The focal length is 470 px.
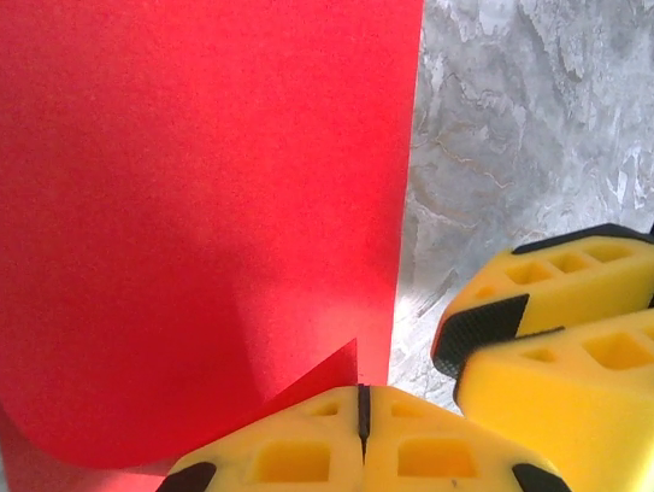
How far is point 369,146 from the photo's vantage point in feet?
0.38

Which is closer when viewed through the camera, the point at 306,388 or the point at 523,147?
the point at 306,388

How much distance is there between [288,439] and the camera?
2.82 inches

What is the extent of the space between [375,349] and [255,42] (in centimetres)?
9.1

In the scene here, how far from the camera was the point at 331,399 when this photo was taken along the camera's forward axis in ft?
0.27

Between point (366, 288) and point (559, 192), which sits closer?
point (366, 288)

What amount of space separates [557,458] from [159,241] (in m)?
0.08

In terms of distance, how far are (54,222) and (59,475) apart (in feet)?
0.14

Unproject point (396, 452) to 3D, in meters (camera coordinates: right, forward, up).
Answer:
(0.010, 0.068, -0.030)

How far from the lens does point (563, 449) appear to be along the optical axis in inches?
3.34

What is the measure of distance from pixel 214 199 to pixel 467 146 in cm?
9.3

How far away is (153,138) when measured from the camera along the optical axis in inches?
3.04

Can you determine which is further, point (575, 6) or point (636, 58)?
point (636, 58)

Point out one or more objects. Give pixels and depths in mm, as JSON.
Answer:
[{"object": "paper", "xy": [194, 164], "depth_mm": 84}]

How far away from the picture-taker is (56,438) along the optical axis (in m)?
0.08

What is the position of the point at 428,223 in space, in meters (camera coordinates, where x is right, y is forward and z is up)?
(0.031, 0.144, 0.007)

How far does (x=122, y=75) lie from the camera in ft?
0.23

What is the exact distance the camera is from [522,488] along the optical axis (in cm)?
5.7
